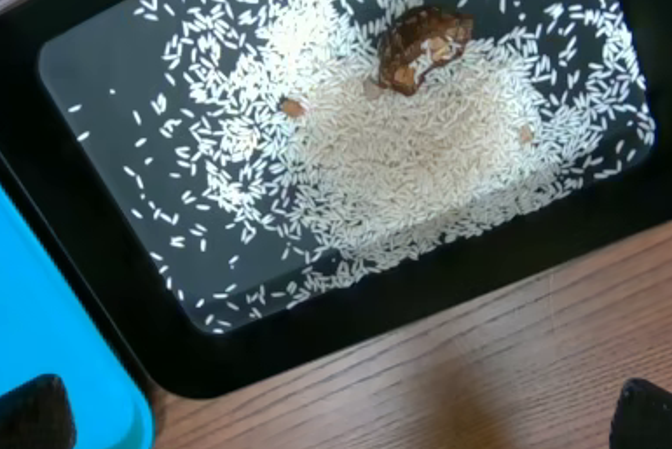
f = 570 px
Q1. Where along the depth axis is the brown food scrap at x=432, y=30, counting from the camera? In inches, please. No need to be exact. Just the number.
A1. 9

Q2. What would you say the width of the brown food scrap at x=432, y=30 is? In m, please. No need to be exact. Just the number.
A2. 0.03

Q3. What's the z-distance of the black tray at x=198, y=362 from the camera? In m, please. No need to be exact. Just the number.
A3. 0.29

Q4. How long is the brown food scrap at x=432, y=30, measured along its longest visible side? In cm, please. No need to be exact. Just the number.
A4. 4

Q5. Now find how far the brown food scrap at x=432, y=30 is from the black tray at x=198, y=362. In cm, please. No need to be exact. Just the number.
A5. 19

